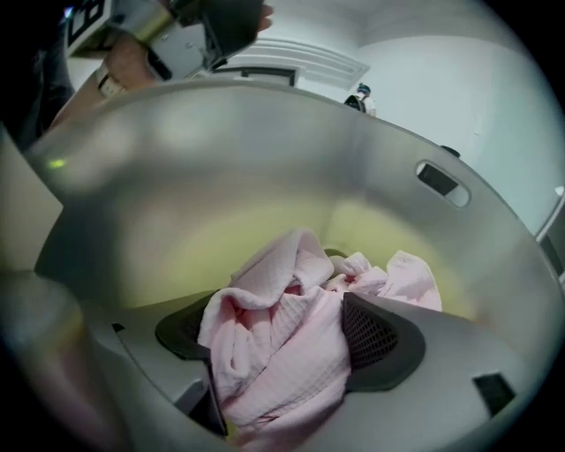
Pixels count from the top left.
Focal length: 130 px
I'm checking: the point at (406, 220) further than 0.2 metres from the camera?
yes
